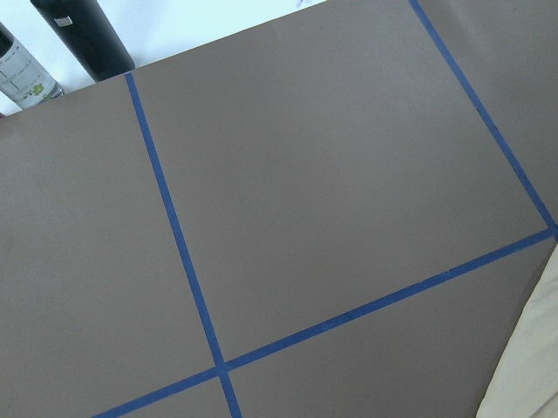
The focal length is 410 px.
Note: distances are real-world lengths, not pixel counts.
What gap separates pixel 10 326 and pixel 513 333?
1.808 ft

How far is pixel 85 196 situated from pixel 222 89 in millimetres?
220

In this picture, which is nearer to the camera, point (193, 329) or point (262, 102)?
point (193, 329)

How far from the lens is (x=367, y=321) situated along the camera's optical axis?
1.440 ft

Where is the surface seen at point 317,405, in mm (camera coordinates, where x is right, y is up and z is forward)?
(40, -200, 417)

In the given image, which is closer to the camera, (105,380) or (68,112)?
(105,380)

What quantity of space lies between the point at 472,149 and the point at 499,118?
55 mm

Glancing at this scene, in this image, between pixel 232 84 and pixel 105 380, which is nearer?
pixel 105 380

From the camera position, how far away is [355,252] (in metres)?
0.46

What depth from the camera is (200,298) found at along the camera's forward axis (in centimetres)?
45.5

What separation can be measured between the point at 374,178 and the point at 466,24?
0.26 meters

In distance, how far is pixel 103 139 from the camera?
521mm

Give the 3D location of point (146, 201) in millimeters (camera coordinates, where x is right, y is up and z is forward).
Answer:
(-161, 12, 493)

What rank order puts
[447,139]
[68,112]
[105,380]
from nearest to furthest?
[105,380] < [447,139] < [68,112]

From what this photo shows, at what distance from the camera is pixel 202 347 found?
440 mm

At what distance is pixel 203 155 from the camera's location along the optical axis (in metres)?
0.51

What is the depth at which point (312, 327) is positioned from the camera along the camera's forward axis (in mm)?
440

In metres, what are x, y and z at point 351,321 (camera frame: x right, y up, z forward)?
(0.078, -0.120, 0.440)

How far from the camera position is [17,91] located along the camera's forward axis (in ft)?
1.86

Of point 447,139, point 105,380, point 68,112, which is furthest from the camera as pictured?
point 68,112

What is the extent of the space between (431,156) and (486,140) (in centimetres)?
7.1

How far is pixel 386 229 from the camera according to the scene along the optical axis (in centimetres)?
46.8

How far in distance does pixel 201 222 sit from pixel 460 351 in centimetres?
31.8
